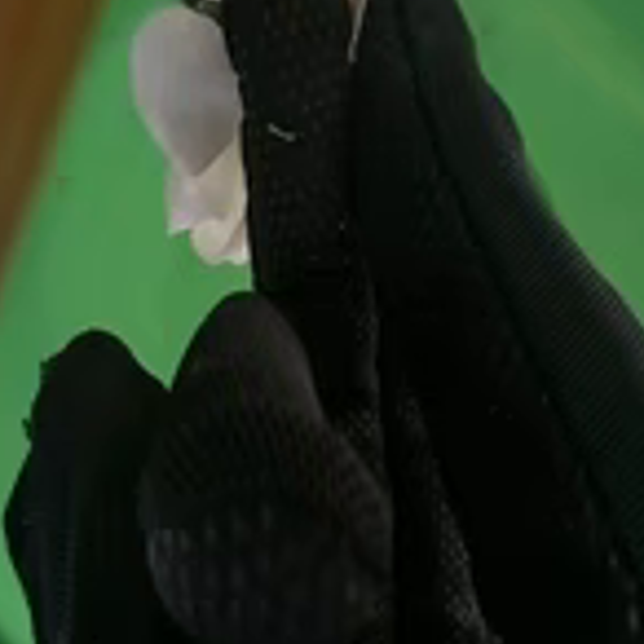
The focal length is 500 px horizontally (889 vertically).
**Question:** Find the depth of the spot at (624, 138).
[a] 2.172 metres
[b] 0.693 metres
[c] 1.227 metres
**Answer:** [c]

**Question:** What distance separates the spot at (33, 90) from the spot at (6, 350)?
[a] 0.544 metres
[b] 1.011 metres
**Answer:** [b]

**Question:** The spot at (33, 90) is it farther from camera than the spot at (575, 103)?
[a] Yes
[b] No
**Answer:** [b]

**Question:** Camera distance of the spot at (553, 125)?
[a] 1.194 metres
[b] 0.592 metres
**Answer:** [a]

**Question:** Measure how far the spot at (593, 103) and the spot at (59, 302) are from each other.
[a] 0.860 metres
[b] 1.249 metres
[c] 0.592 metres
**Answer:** [b]

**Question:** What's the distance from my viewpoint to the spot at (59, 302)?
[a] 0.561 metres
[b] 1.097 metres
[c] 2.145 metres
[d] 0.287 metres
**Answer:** [b]

